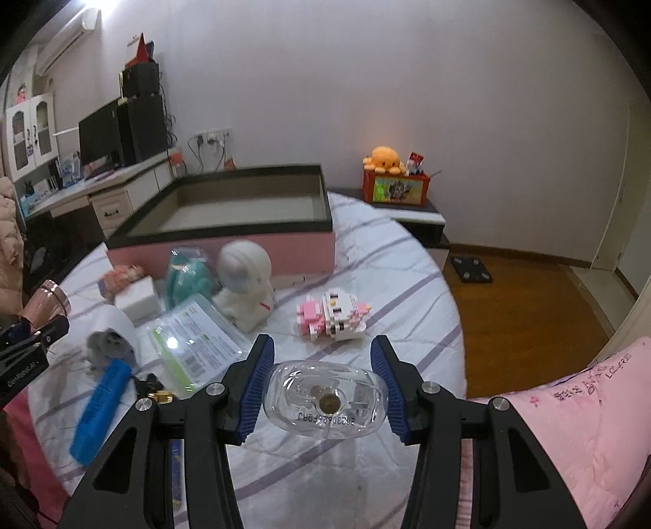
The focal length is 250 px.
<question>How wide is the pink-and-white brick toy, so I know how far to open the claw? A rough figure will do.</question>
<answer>about 6 cm</answer>
